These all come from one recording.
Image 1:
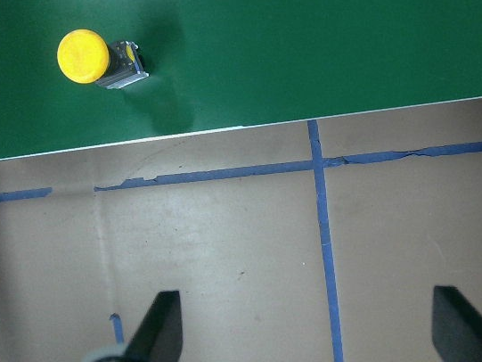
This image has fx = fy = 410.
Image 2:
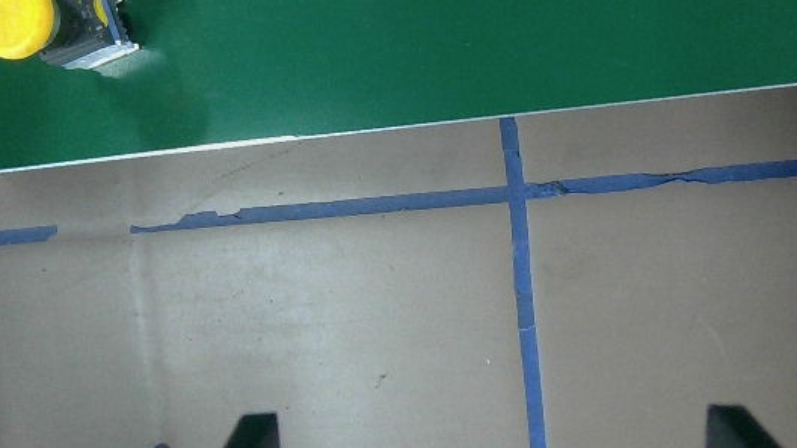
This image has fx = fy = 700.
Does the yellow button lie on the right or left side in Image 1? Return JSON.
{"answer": "left"}
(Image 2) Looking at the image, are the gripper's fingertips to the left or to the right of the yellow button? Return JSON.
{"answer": "right"}
